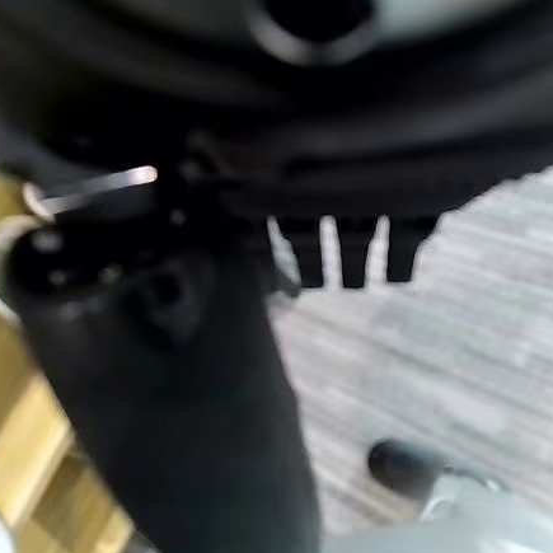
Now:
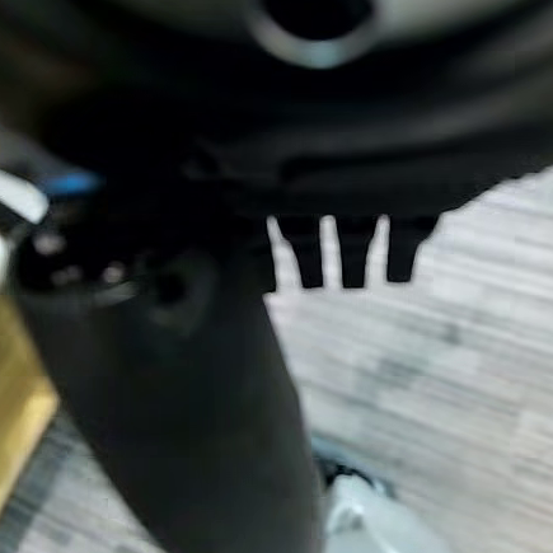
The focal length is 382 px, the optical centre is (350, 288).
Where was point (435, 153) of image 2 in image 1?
on the gripper
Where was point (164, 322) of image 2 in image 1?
on the gripper
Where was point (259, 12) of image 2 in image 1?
on the gripper
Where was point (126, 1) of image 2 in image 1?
on the gripper
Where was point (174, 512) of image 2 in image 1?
on the gripper
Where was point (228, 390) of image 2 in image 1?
on the gripper
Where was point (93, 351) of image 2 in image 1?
on the gripper
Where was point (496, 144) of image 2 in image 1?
on the gripper
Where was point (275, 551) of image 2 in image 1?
on the gripper
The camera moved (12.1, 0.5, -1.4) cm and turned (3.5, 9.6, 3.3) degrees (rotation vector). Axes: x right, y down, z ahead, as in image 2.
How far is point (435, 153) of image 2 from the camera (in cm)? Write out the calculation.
Match in image 1: it moves with the camera, so can't triangulate
Estimated depth ≈ 5.2 cm
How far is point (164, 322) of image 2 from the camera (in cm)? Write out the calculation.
Match in image 1: it moves with the camera, so can't triangulate
Estimated depth ≈ 5.0 cm
